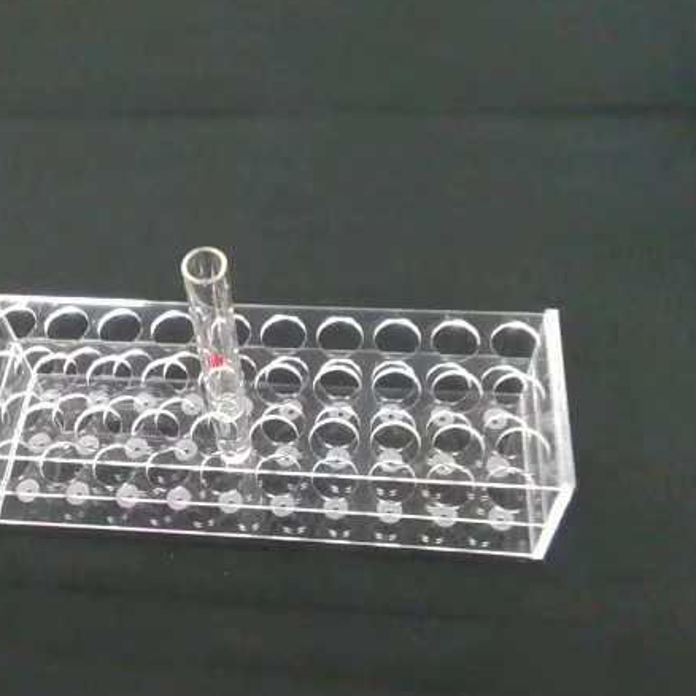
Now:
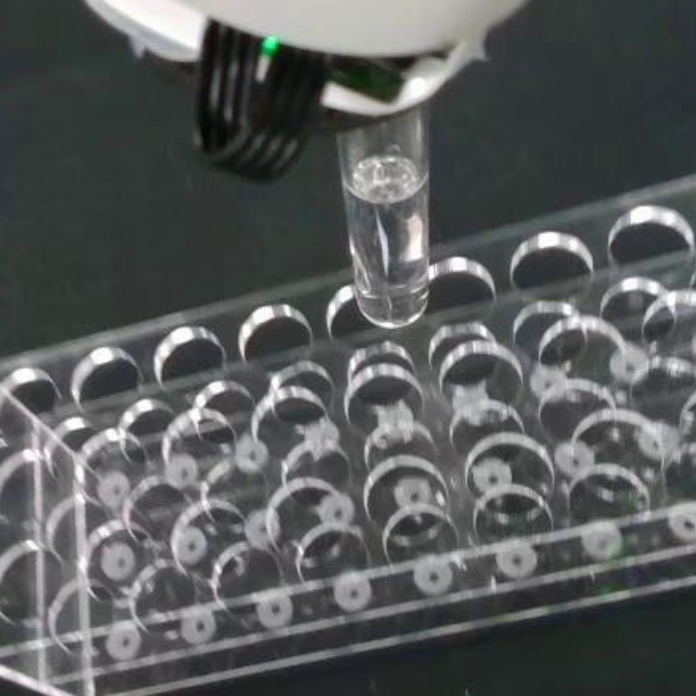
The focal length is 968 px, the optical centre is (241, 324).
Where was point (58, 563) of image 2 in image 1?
[3, 426]
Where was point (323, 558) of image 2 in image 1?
[167, 473]
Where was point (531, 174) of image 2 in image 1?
[383, 278]
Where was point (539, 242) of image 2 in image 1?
[343, 315]
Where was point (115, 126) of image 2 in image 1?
[128, 162]
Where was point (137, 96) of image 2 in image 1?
[150, 146]
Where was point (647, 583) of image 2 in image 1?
[352, 539]
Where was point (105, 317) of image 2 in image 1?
[79, 287]
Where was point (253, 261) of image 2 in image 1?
hidden
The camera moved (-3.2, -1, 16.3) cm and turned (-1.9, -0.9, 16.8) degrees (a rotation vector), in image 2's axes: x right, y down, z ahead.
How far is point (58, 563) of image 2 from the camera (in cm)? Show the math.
Match in image 1: (3, 426)
Lens distortion: small
Without the rotation = (3, 426) rotated by (1.9, 0.9, -16.8) degrees = (54, 455)
Parallax in y = 455 - 563 = -108 px
Pixels from centre = 455 - 324 = 131 px
Depth = (focal length * move down - pixels from centre * move ahead) / parallax = (968 * (-1) - 131 * 16.3) / (-108) = (-968 - 2135.3) / (-108) = -3103.3 / (-108) = 28.7 cm
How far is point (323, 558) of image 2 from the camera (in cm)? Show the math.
Match in image 1: (167, 473)
Lens distortion: small
Without the rotation = (167, 473) rotated by (1.9, 0.9, -16.8) degrees = (224, 453)
Parallax in y = 453 - 558 = -105 px
Pixels from centre = 453 - 324 = 129 px
Depth = (focal length * move down - pixels from centre * move ahead) / parallax = (968 * (-1) - 129 * 16.3) / (-105) = (-968 - 2102.7) / (-105) = -3070.7 / (-105) = 29.2 cm
